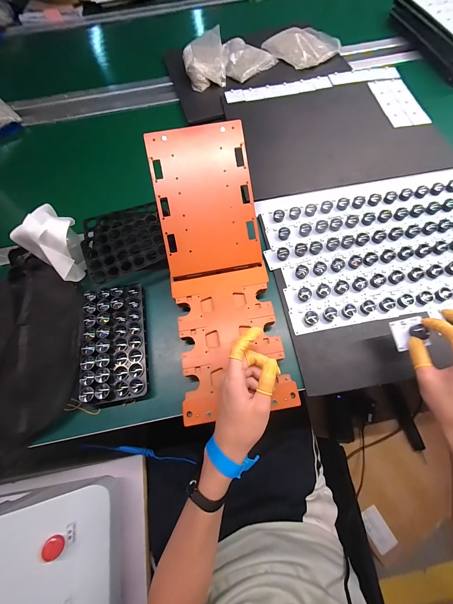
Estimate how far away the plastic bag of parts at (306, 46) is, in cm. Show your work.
Edges: (261, 45), (341, 49)
Physical size ≈ 22.8 cm
Size in pixels = √((341 − 261)² + (49 − 45)²) = 80 px
Focal length ≈ 240 px
Depth = focal length × physical size ÷ size in pixels = 240 × 22.8 ÷ 80 = 68.4 cm
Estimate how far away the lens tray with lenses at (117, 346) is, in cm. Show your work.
Edges: (107, 287), (111, 405)
Physical size ≈ 20.1 cm
Size in pixels = √((111 − 107)² + (405 − 287)²) = 118 px
Depth = focal length × physical size ÷ size in pixels = 240 × 20.1 ÷ 118 = 40.9 cm
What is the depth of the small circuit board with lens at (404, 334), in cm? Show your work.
Edges: (395, 347), (429, 339)
Physical size ≈ 5.1 cm
Size in pixels = √((429 − 395)² + (347 − 339)²) = 35 px
Depth = focal length × physical size ÷ size in pixels = 240 × 5.1 ÷ 35 = 35.0 cm
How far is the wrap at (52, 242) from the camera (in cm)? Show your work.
Edges: (17, 226), (84, 277)
Physical size ≈ 14.8 cm
Size in pixels = √((84 − 17)² + (277 − 226)²) = 84 px
Depth = focal length × physical size ÷ size in pixels = 240 × 14.8 ÷ 84 = 42.3 cm
